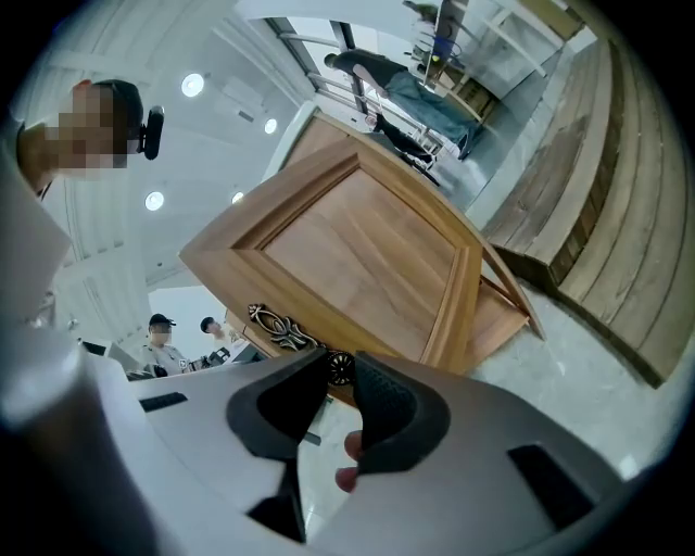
<question>Which is more close to camera, the spot at (381, 168) or the ornate metal handle seen at (286, 325)?</question>
<answer>The ornate metal handle seen at (286, 325).</answer>
<question>I need the actual distance from the ornate metal handle seen at (286, 325) to the spot at (381, 168), not the on-screen one. A rough figure will do.</question>
<answer>About 24 cm.</answer>
<question>What's the 3D distance the spot at (266, 185) to the spot at (273, 238)? A rough figure will do.</question>
<answer>About 6 cm.</answer>
<question>does the camera sit more than 800 cm from the spot at (231, 169)
Write 1 for yes and 0 for no.</question>
<answer>0</answer>
<question>What distance separates the spot at (299, 317) from the camera? A rough figure will do.</question>
<answer>About 12 cm.</answer>
